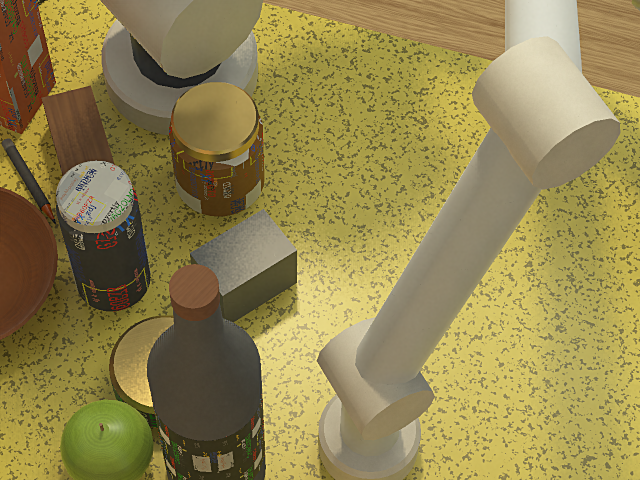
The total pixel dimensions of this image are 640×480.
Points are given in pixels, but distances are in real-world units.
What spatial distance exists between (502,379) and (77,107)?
421mm

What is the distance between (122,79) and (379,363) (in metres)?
0.415

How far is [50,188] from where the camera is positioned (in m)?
1.301

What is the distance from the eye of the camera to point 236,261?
120.5 cm

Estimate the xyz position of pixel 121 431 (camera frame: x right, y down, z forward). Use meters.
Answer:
(-0.146, 0.141, 1.125)

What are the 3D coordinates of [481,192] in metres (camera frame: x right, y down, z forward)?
(0.096, -0.028, 0.904)

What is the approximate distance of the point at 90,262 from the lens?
3.829ft

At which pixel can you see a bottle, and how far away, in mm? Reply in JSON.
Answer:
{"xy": [206, 387], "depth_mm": 981}

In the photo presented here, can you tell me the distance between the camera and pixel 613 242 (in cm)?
128.2

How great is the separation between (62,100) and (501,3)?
1.133 metres

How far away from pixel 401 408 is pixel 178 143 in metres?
0.303

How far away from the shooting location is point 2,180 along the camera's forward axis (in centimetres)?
130.4

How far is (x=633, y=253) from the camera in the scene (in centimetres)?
127.7

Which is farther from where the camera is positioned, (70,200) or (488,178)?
(70,200)

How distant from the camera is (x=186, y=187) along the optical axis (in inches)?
49.61

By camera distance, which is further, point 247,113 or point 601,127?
point 247,113

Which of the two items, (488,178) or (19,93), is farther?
(19,93)

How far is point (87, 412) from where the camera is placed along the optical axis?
3.726 feet
